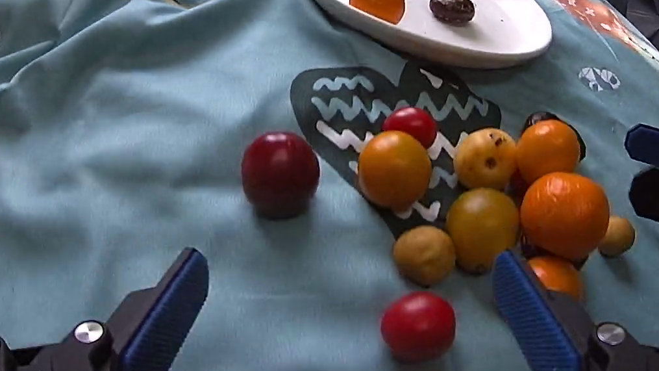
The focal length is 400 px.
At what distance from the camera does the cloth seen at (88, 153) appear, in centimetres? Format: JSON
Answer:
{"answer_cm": 18.2}
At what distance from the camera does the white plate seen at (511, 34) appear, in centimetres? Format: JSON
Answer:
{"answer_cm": 36.3}
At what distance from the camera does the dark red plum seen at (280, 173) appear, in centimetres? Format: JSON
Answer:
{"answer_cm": 17.5}
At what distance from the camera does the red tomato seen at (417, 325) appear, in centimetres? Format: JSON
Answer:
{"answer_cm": 14.3}
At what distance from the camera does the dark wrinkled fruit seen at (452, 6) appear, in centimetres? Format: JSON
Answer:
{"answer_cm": 33.7}
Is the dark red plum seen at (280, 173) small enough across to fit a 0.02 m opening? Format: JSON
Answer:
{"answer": false}
